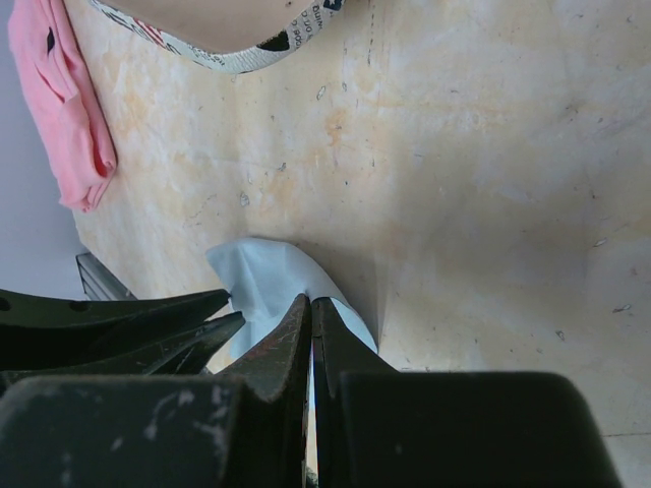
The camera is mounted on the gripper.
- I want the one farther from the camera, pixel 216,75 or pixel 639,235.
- Pixel 216,75 is more distant.
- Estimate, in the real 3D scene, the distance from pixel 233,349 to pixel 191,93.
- approx 169 millimeters
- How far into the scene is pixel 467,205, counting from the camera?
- Estimated at 123 millimeters.
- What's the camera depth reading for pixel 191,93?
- 233 millimeters from the camera.
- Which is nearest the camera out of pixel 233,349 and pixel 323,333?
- The nearer one is pixel 323,333.
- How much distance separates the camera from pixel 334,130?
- Somewhere near 156 millimeters.
